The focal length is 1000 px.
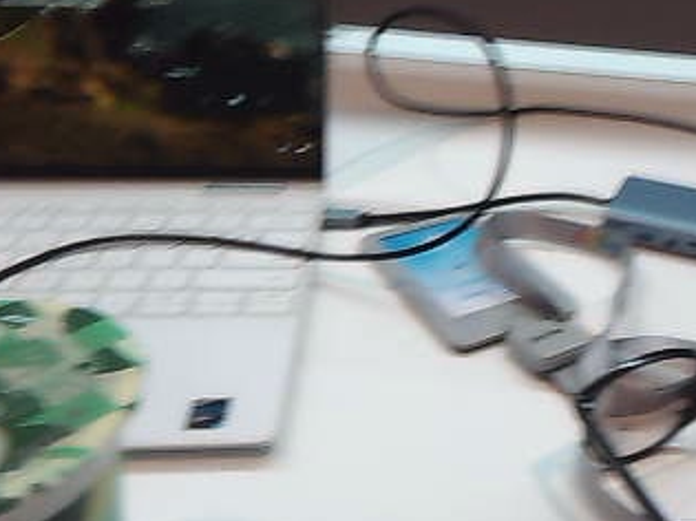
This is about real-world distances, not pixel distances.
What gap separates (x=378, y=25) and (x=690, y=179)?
27.2 cm

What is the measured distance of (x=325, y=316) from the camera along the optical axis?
0.459m

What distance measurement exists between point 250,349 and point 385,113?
0.889 ft

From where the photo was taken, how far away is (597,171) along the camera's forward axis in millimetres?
576

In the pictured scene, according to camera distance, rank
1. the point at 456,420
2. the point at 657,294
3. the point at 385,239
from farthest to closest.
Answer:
the point at 385,239
the point at 657,294
the point at 456,420

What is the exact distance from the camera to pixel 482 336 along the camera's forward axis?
0.431 metres

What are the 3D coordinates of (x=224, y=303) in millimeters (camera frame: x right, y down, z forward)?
(-54, 19, 457)

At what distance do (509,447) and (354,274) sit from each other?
138mm

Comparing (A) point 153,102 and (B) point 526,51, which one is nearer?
(A) point 153,102

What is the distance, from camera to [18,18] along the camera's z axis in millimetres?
553

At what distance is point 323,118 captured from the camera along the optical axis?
55.0cm

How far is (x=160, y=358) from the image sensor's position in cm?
42.6

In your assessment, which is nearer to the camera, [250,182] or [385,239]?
[385,239]

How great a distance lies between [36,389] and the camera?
27.1 cm

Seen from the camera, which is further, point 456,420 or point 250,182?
point 250,182

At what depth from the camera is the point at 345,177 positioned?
577 millimetres

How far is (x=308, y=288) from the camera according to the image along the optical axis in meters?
0.479

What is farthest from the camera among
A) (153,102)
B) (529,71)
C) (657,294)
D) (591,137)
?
(529,71)

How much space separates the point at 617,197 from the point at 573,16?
0.715ft

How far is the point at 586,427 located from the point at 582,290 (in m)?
0.146

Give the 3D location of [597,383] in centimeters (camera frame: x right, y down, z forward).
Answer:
(8.5, 4.2, 33.9)

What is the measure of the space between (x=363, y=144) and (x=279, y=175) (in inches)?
3.08

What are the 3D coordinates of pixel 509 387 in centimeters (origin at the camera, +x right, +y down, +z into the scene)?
(6.6, 5.2, 40.9)
